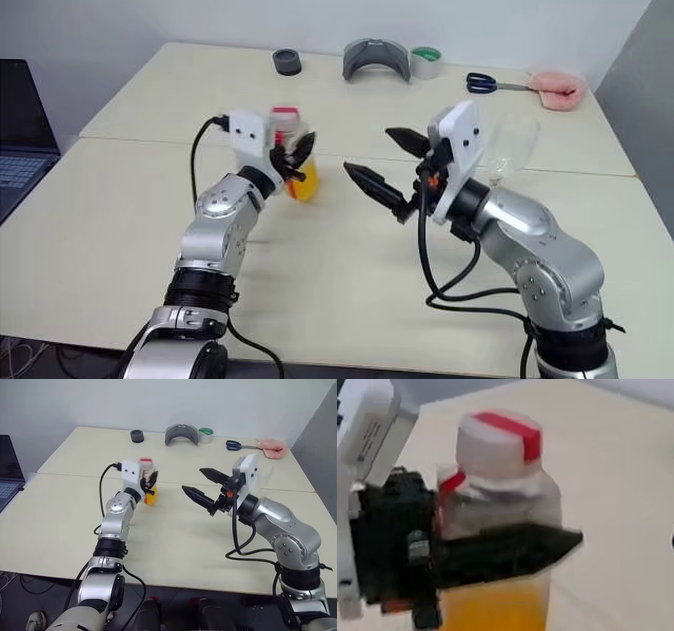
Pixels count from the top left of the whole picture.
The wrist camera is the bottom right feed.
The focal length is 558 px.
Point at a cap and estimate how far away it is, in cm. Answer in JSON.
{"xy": [496, 441], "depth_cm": 24.1}
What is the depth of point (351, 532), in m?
0.246
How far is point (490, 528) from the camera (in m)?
0.255
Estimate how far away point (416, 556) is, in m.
0.251
